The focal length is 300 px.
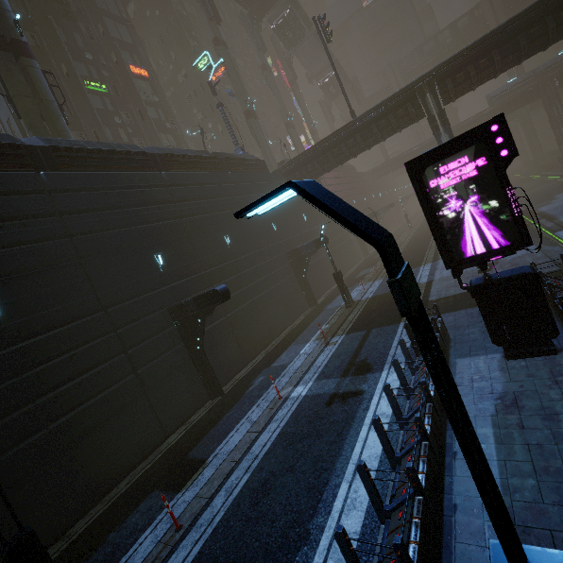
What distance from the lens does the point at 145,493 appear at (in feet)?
31.5

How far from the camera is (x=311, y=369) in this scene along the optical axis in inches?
523

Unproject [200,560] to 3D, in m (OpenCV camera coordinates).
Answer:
(-1.70, 5.87, 6.44)

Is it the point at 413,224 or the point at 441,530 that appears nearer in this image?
the point at 441,530

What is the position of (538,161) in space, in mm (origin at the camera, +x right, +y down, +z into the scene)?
(51117, -24004, 60750)

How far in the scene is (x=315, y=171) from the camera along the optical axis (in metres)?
26.8

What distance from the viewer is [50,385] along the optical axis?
996 centimetres

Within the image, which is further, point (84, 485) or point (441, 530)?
point (84, 485)

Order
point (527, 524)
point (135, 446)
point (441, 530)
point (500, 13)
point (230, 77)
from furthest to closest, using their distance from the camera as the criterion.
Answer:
point (500, 13) > point (230, 77) > point (135, 446) > point (441, 530) > point (527, 524)

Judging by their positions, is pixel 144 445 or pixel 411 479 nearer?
pixel 411 479

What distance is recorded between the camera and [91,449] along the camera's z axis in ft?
34.6

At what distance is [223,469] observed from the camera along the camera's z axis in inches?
358

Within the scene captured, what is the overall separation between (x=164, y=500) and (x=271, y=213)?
2040 cm

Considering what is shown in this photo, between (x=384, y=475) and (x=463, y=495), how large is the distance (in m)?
1.51

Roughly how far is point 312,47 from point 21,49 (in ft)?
158

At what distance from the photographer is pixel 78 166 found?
13.4 metres

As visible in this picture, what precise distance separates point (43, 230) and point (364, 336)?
13.9 meters

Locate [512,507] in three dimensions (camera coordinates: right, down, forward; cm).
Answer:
(370, 362, 500)

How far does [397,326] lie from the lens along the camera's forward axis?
1380 cm

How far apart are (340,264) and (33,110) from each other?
27415mm

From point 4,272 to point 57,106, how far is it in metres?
13.1

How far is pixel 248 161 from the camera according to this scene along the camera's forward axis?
82.1 feet

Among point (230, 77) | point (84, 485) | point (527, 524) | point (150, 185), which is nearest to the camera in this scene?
point (527, 524)
